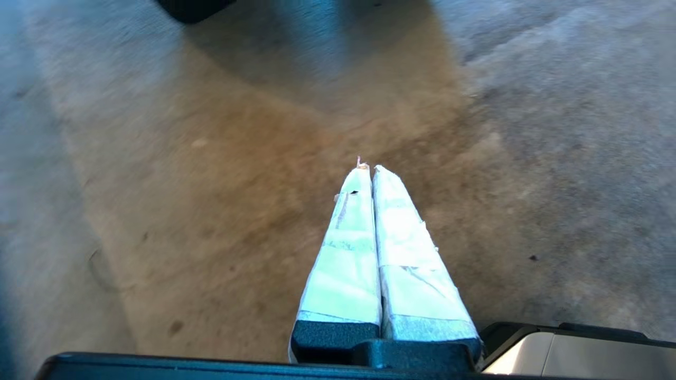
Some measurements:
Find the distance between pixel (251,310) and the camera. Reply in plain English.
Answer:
Estimated at 24.3 in.
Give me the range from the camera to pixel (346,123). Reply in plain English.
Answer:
It's roughly 27.5 in from the lens.
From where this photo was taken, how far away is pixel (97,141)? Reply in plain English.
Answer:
About 26.4 in from the camera.
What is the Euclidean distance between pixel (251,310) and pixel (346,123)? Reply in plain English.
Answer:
Just about 15.9 in.
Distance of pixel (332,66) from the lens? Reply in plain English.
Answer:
28.5 in, roughly.
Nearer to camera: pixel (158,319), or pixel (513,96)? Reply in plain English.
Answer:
Closer: pixel (158,319)
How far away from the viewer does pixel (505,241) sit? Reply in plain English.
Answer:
25.9 in, roughly.
